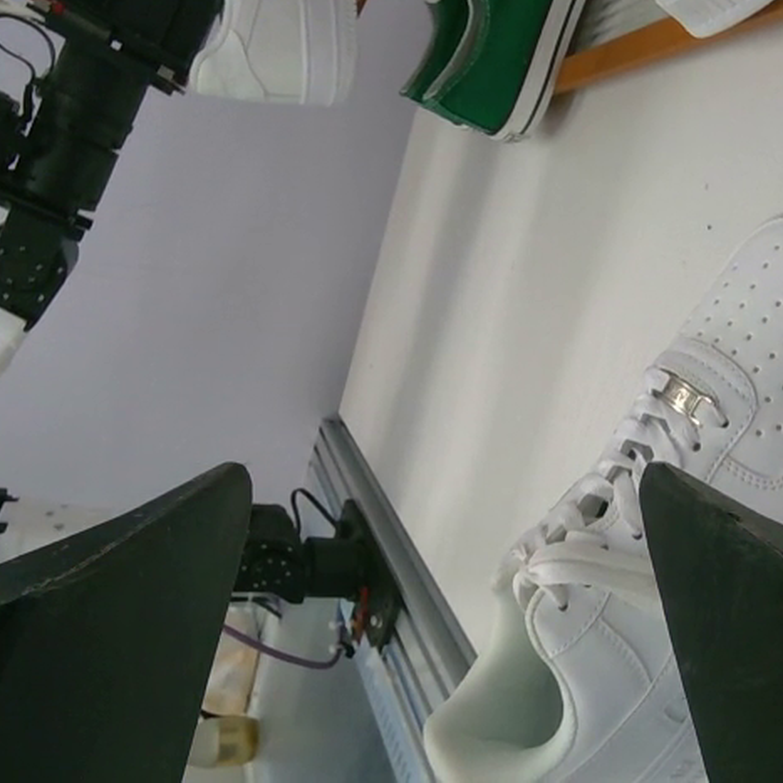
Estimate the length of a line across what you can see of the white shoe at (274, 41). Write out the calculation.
True span ~ 9.7 cm
Endpoints: (208, 41), (354, 41)
Apparent span = 354 - 208 = 146 px
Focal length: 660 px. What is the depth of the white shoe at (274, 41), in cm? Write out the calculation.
Depth = focal length * true span / apparent span = 660 * 9.7 / 146 = 43.8 cm
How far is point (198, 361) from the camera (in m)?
0.872
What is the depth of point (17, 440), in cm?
82.6
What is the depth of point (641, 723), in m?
0.255
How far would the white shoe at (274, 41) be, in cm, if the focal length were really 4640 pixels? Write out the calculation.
Depth = focal length * true span / apparent span = 4640 * 9.7 / 146 = 308.3 cm
